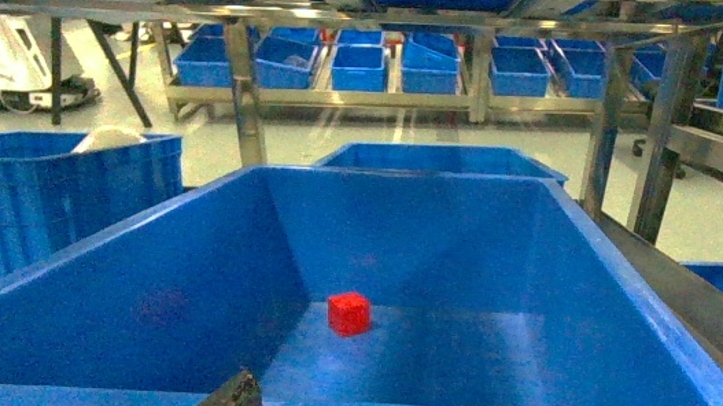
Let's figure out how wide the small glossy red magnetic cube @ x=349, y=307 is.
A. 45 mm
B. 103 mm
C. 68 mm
A. 45 mm
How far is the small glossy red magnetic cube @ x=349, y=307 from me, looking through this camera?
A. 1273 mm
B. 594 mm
B. 594 mm
